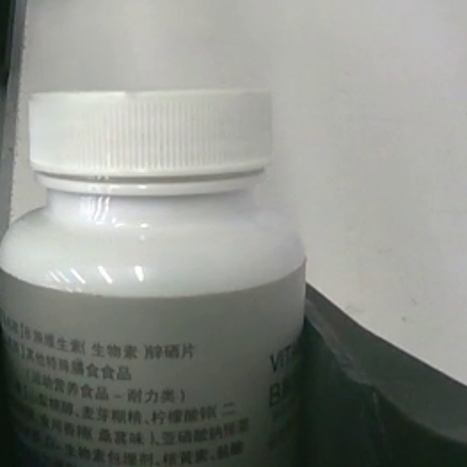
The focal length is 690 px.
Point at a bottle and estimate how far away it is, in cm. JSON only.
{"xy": [153, 288], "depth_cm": 9.2}
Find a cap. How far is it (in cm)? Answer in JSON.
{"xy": [86, 134], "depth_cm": 9.6}
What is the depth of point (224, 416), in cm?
9.8
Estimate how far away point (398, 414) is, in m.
0.073
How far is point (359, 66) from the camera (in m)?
0.485
